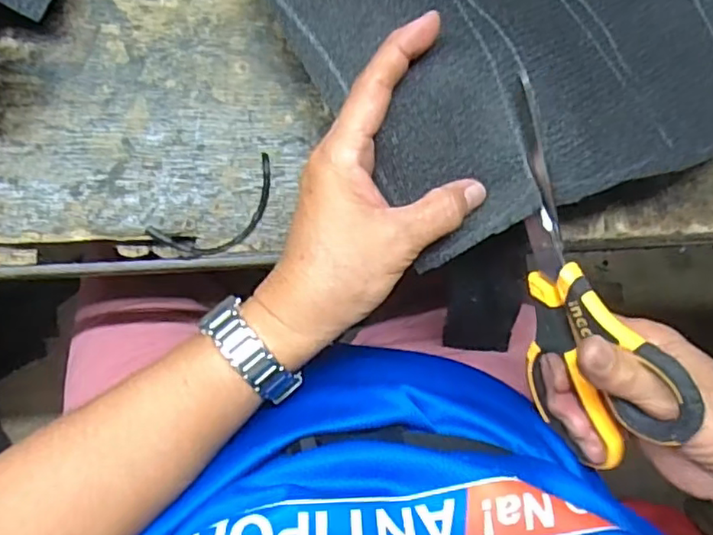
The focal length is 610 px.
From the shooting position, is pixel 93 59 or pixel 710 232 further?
pixel 710 232

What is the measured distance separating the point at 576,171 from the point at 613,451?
5.75 inches

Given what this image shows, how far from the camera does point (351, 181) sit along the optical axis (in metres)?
0.278

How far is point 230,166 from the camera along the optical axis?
14.15 inches

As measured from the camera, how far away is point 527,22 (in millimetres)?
337

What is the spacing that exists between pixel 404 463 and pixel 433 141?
0.157m

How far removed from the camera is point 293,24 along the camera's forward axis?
1.019ft

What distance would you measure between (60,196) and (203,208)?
8.0 centimetres

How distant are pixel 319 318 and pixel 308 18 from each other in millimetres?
152

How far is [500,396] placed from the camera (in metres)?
0.338

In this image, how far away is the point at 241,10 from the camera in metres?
0.366

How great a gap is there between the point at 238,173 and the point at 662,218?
26.6 centimetres

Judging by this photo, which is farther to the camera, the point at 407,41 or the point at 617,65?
the point at 617,65

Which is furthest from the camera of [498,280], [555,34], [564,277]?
[498,280]

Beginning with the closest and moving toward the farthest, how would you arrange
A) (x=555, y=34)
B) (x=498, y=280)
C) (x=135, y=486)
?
(x=135, y=486), (x=555, y=34), (x=498, y=280)

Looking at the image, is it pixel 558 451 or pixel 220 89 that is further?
pixel 220 89

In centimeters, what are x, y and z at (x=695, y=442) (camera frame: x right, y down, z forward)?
(15.6, 8.0, 28.1)

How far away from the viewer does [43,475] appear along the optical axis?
0.255m

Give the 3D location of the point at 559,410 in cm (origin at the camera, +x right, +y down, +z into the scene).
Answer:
(10.9, 7.7, 32.7)

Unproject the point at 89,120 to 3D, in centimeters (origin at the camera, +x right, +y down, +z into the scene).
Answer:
(-15.3, -8.4, 35.1)

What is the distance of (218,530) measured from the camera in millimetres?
223

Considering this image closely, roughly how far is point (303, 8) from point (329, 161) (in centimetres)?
8.8

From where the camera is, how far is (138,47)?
35.7cm
